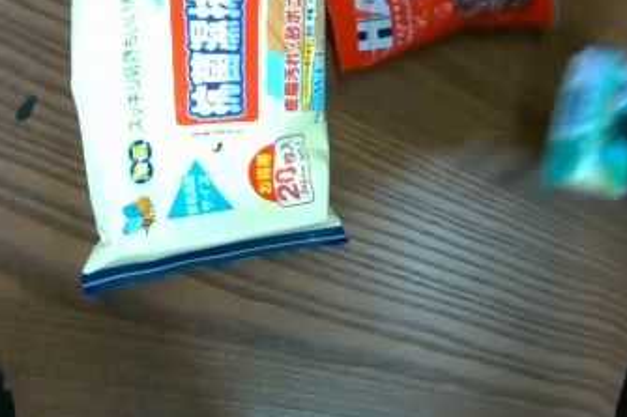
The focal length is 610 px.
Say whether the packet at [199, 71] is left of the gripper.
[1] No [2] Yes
2
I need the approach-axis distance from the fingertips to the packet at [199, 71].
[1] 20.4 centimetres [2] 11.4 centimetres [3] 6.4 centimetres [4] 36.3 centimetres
1
